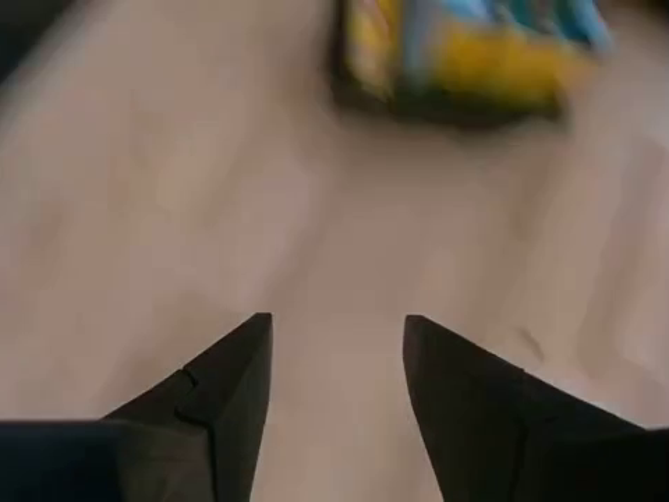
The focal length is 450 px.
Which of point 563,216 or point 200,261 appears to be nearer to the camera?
point 200,261

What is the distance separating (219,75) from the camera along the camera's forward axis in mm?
301

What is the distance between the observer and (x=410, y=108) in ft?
1.091

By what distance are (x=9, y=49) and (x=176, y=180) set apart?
13.4 centimetres

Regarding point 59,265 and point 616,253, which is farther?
point 616,253

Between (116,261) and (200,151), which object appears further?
(200,151)

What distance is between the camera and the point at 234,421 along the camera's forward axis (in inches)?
2.64

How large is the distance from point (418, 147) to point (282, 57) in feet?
0.377

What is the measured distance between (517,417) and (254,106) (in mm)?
279

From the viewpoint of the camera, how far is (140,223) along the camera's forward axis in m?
0.267

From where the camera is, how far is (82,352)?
0.800 feet

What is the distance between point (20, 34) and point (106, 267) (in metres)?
0.162

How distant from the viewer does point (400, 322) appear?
0.295 metres

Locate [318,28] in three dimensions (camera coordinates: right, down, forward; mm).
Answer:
(-12, -161, 328)

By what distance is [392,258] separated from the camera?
303mm

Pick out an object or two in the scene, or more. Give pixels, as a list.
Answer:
- boxes [474,50]

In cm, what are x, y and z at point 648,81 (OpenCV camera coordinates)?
(26.4, -14.3, 39.7)

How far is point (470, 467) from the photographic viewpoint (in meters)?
0.076
